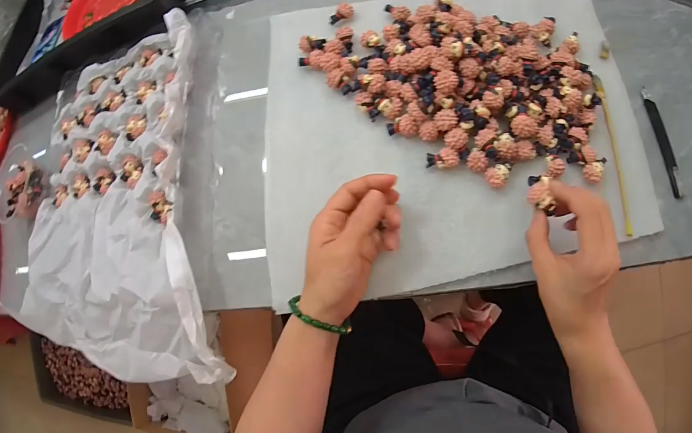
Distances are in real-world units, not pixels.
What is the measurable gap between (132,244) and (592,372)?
44.5cm

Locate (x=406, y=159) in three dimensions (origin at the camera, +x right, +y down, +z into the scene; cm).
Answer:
(5.6, -5.4, 35.2)

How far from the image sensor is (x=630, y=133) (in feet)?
1.030

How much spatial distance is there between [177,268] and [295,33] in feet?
0.914

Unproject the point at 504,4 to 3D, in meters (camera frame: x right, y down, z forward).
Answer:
(0.179, -0.264, 0.379)

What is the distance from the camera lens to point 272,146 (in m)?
0.375

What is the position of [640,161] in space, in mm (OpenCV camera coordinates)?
(306, -66, 307)

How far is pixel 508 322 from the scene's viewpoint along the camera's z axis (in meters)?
0.534

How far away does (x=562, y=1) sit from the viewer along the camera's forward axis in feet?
1.201

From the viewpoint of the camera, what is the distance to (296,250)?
1.148 ft

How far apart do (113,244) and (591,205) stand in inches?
16.99

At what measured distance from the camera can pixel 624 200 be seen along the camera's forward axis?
0.300 meters

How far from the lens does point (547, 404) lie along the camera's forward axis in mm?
359

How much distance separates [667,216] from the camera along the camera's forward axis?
295 millimetres

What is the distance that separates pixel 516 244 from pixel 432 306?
0.520m

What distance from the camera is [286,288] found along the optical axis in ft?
1.137

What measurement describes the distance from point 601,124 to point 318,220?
30.2 centimetres
